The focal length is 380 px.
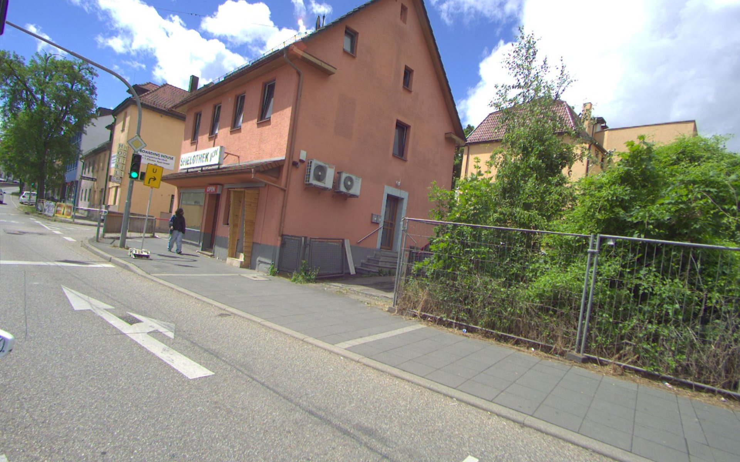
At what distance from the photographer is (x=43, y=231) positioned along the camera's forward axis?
16302 mm

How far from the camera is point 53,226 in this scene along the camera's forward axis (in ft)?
66.2

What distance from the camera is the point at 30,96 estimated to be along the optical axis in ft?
111

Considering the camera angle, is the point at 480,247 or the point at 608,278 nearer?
the point at 608,278

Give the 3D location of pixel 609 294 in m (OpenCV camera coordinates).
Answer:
(3.81, 0.82, 6.10)

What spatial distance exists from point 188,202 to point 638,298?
669 inches

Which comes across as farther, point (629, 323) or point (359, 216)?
point (359, 216)

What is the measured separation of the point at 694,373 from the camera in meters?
5.18

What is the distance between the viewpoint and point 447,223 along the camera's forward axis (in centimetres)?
737

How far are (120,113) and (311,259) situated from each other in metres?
27.0

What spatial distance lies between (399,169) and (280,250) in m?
6.01

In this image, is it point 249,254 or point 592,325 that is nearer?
point 592,325

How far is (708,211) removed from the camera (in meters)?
5.77

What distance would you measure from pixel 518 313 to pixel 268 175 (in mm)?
8059

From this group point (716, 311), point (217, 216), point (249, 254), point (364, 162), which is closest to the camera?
point (716, 311)

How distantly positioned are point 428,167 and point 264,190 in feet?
24.1

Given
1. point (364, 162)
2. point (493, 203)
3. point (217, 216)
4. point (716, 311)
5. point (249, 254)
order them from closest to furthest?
point (716, 311) → point (493, 203) → point (249, 254) → point (364, 162) → point (217, 216)

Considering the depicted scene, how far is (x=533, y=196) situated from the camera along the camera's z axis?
8.50 meters

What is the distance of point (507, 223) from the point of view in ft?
30.2

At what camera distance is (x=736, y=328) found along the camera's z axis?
5.05 m

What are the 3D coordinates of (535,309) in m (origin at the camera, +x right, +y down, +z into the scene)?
(2.78, 1.12, 6.46)

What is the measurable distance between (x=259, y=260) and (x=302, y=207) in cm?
211

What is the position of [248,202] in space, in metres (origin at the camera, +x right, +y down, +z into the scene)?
(-3.96, -1.21, 12.21)
